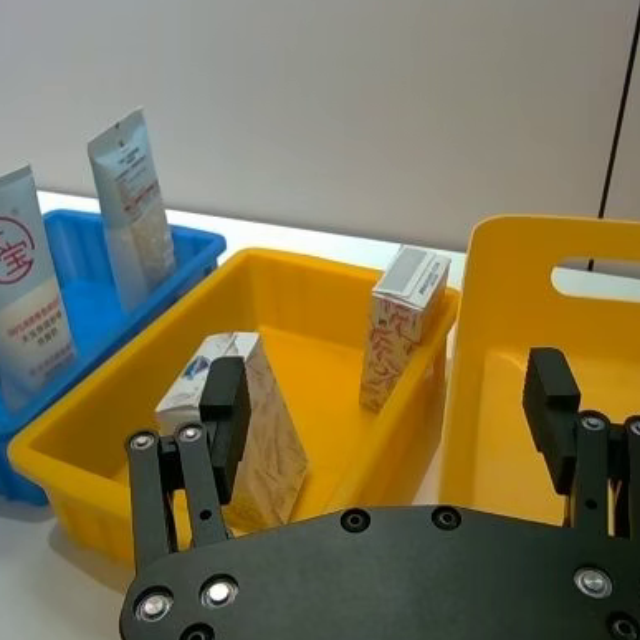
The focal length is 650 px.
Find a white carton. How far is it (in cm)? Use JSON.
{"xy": [409, 293], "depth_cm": 38.8}
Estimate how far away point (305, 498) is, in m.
0.388
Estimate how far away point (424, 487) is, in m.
0.399
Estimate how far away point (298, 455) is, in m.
0.383
